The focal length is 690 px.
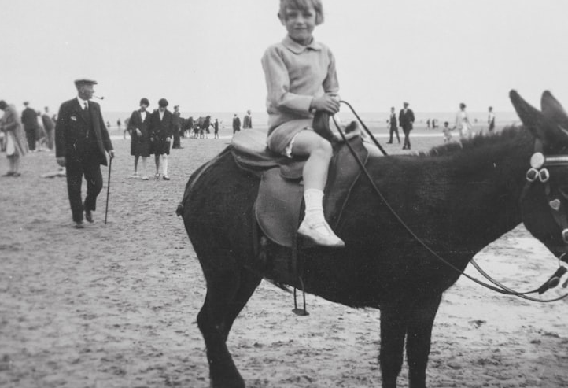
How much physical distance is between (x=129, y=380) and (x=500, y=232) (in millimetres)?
2741

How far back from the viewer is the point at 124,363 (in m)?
5.26

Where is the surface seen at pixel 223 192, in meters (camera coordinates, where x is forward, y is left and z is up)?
(4.79, 0.42, 0.01)

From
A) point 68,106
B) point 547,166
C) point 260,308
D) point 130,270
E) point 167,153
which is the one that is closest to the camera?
point 547,166

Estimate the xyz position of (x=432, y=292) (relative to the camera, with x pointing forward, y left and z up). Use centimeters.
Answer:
(417, -90, -59)

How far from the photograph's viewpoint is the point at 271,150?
4635mm

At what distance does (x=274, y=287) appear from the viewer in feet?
26.7

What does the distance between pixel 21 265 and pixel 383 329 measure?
5.33 meters

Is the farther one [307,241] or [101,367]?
[101,367]

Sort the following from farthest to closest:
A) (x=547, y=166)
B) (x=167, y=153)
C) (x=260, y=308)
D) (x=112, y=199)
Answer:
(x=167, y=153) → (x=112, y=199) → (x=260, y=308) → (x=547, y=166)

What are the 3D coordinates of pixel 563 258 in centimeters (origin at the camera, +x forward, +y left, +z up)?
(387, -158, -36)

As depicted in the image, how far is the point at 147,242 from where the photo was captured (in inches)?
410

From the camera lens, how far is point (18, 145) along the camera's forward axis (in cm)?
1956

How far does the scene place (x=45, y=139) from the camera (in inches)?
1342

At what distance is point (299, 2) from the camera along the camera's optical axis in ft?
14.3

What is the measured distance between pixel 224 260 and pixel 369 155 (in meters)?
1.24

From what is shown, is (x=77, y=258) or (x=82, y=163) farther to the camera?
(x=82, y=163)

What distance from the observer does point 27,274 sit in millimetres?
7700

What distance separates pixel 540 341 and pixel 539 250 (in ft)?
14.0

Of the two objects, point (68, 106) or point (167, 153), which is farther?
point (167, 153)

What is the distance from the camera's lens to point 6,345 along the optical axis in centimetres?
457

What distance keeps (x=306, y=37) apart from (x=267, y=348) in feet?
8.92

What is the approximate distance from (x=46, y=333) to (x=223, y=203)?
206 cm
